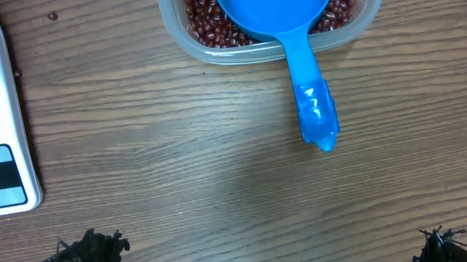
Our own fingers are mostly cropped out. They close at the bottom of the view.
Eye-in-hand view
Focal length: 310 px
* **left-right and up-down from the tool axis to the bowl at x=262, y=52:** left 0.8 cm and up 3.7 cm
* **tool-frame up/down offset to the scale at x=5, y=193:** down 8.2 cm
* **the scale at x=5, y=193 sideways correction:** left 23.4 cm
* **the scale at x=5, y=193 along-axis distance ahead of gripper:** 15.1 cm
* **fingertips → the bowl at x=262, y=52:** 15.9 cm
